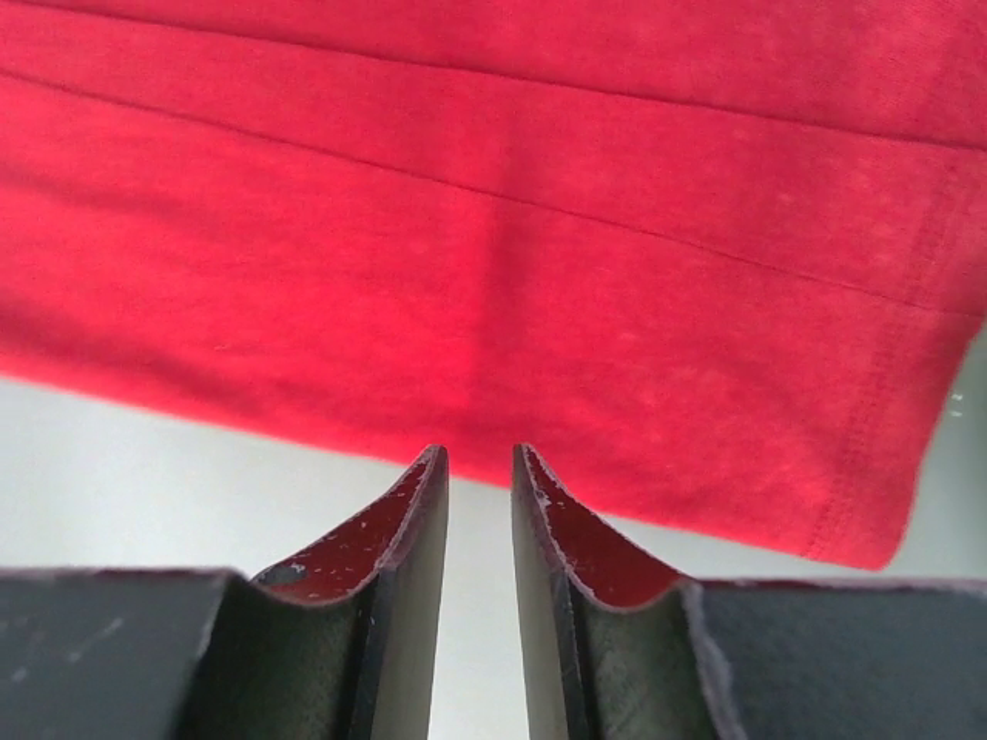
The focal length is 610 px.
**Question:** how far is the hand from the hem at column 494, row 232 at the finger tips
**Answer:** The fingertips are 6.3 centimeters from the hem at column 494, row 232.

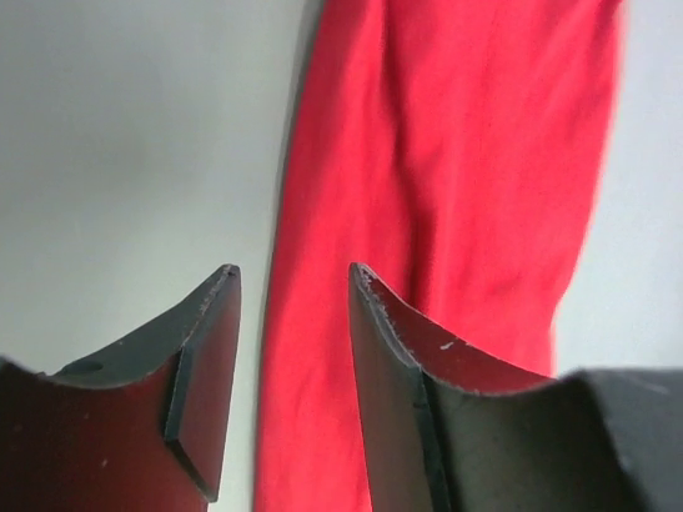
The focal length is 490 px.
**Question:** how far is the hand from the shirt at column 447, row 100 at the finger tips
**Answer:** The fingertips are 13.4 centimeters from the shirt at column 447, row 100.

